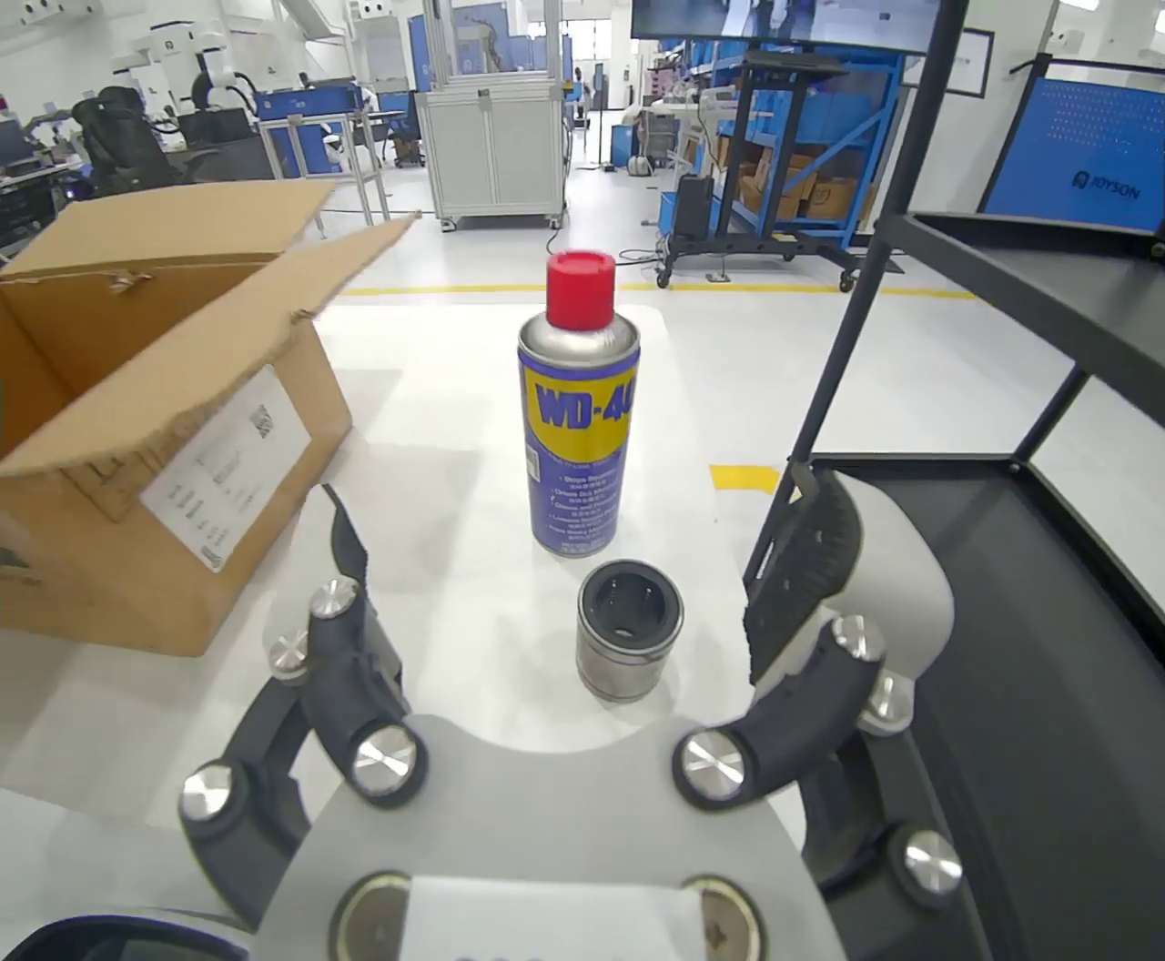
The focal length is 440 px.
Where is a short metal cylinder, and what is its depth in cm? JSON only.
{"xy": [630, 630], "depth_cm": 21.9}
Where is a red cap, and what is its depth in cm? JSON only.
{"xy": [581, 293], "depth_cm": 19.8}
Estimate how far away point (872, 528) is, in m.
0.08
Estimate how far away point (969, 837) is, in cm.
31.5
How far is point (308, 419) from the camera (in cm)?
35.4
